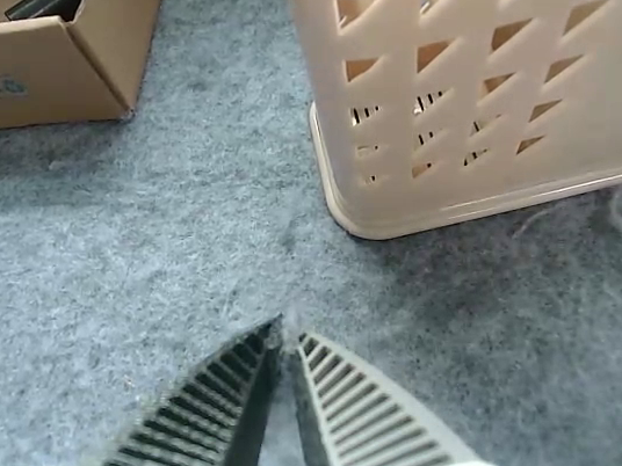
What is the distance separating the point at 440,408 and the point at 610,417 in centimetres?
4.7

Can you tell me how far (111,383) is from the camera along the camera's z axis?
0.580ft

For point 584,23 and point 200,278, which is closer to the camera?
point 584,23

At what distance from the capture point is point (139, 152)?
21.9 centimetres

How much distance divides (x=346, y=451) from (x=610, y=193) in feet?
0.458

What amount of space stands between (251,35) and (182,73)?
35 millimetres

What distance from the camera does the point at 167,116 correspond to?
0.738 ft

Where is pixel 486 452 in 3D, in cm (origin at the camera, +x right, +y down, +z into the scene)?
(5.0, 6.3, 14.9)

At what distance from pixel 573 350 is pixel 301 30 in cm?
12.1

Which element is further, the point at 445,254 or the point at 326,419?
the point at 445,254

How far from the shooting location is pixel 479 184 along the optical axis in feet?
0.545

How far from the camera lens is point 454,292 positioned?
0.561 ft

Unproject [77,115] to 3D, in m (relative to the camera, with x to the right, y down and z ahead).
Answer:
(-0.100, -0.050, 0.226)

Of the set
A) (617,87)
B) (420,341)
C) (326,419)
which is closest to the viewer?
(326,419)

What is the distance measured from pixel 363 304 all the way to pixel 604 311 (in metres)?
0.073

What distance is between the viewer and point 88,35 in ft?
0.635

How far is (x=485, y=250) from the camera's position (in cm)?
17.5

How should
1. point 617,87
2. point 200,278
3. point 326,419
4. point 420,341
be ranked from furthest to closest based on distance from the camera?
point 200,278 → point 420,341 → point 617,87 → point 326,419

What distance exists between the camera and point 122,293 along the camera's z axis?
19.1cm

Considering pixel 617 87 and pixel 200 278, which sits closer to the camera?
pixel 617 87

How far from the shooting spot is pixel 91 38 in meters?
0.195

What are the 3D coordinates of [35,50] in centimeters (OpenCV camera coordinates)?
(-10.0, -6.6, 19.3)

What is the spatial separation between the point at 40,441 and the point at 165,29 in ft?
0.599
